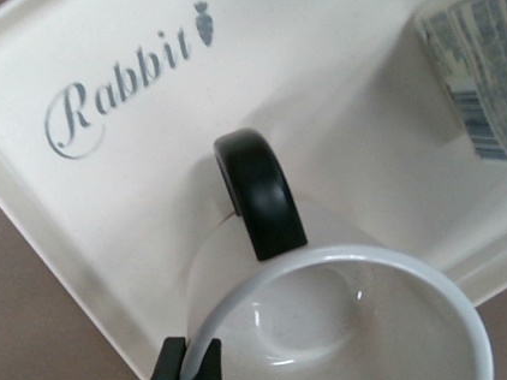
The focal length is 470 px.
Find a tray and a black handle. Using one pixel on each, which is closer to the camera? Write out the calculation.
Tray: pixel (266, 21), depth ≈ 19.3 cm
Black handle: pixel (260, 194), depth ≈ 13.1 cm
Comparison: 13.1 < 19.3
Closer to the camera: black handle
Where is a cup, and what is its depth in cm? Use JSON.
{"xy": [327, 318], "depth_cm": 21.4}
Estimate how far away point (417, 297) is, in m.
0.169
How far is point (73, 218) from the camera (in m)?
0.207
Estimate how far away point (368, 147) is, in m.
0.210
